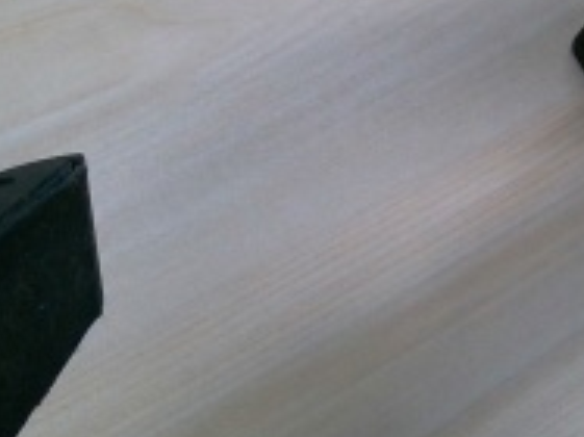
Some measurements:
- Determine the distance from pixel column 285, row 126 to pixel column 17, row 88. (in centimeters)
- 7.4 cm.
- How far does pixel column 17, row 88 lie from the point of view of this shot? (in centimeters)
- 19.5 cm.
- Pixel column 385, row 260 is how far from the camera? (in centimeters)
- 18.1 cm.
- I'd like the distance from the camera to pixel column 557, row 76. (in centimeters)
- 19.9 cm.
- camera to pixel column 285, row 126 distance pls
(in centimeters)
- 19.3 cm.
